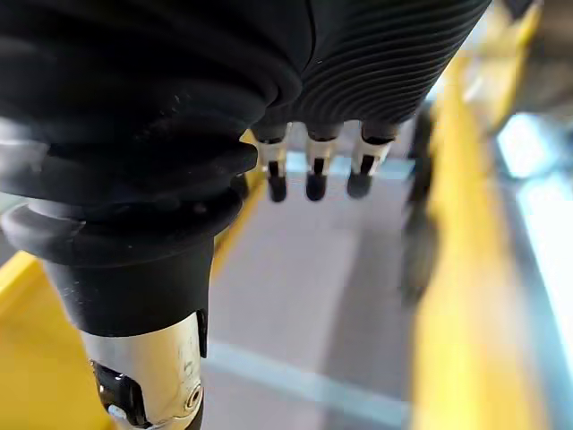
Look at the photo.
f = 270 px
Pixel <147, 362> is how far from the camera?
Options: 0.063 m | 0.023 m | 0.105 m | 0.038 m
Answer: 0.063 m
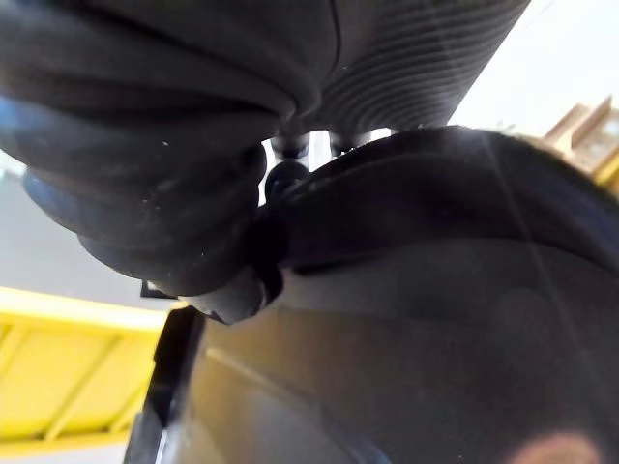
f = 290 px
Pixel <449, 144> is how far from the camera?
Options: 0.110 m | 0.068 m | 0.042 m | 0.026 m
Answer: 0.068 m
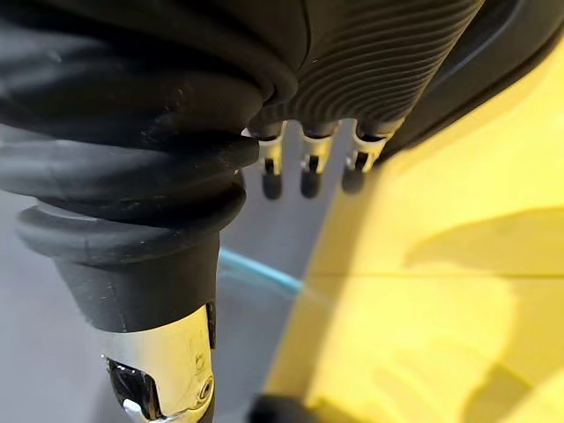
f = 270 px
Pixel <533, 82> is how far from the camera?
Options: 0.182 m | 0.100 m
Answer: 0.182 m
